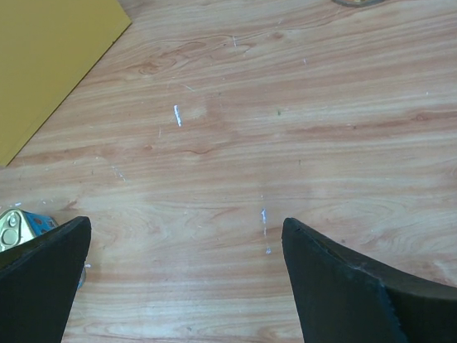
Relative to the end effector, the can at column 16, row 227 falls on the left.
